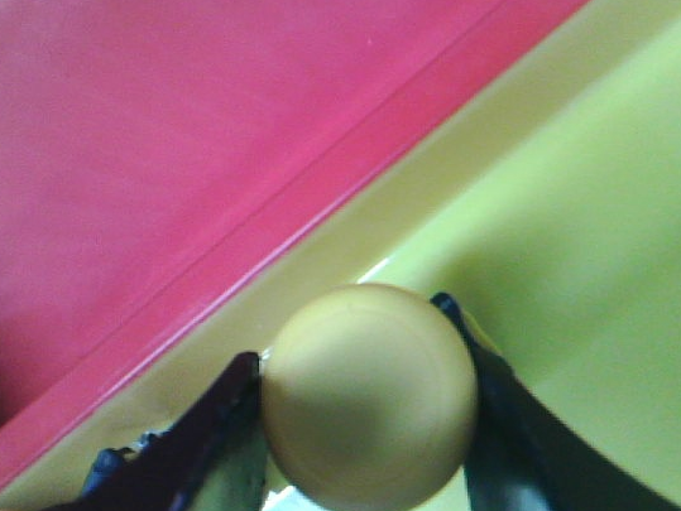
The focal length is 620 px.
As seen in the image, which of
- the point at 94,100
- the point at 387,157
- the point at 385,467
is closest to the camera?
the point at 385,467

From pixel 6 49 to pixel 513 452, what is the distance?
0.232m

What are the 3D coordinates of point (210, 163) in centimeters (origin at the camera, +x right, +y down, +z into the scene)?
(-4.3, -3.0, 20.6)

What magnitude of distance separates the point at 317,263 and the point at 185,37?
9.7cm

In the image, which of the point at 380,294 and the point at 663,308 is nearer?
the point at 380,294

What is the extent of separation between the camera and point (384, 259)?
18.6cm

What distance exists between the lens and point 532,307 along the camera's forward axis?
17.2cm

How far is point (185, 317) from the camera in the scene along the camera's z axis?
0.169 meters

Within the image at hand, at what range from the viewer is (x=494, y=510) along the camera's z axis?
0.096 m

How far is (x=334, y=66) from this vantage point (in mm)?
194

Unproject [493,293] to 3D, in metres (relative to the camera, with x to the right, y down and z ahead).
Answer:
(0.043, 0.011, 0.175)

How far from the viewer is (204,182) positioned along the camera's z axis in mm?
206

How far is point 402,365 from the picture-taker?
0.331ft

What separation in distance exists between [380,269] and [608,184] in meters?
0.068

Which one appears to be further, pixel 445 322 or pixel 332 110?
pixel 332 110

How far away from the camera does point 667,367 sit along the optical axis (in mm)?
161

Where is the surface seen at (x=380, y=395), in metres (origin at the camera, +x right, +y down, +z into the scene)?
(0.006, 0.022, 0.100)

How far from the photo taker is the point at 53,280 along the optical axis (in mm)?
220

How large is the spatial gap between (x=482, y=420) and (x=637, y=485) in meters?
0.030

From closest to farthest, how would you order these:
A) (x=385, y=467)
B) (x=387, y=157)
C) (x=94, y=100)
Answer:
(x=385, y=467) < (x=387, y=157) < (x=94, y=100)

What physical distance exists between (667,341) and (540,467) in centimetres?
10.5

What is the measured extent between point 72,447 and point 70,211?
3.20 inches

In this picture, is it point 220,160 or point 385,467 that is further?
point 220,160
